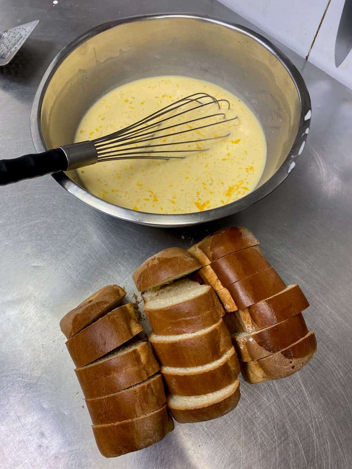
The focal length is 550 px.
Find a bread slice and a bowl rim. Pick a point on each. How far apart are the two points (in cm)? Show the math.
Bread slice: at (192, 346), depth ≈ 64.5 cm
Bowl rim: at (175, 217), depth ≈ 65.5 cm
Gap across the image ≈ 15.3 cm
Depth gap = 65.5 − 64.5 = 1.0 cm
Straight-line distance = √(gap across the image² + depth gap²) = √(15.3² + 1.0²) = 15.3 cm
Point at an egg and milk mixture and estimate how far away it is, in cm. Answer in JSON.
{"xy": [174, 176], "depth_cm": 79.3}
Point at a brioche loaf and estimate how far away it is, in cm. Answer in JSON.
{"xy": [267, 311], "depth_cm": 66.6}
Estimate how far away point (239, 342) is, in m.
0.678
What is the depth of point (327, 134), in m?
0.884
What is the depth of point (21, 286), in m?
0.767
